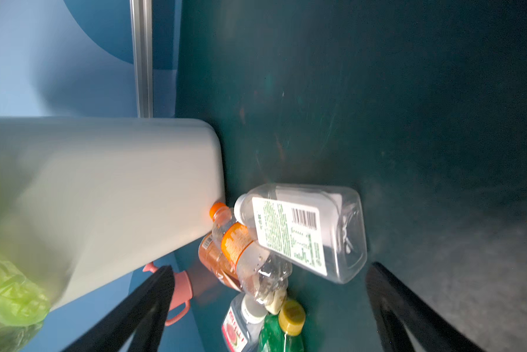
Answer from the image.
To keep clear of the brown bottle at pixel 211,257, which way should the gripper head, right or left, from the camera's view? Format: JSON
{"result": "right"}
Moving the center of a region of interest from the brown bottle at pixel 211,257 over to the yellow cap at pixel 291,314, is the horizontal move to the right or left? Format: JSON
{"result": "right"}
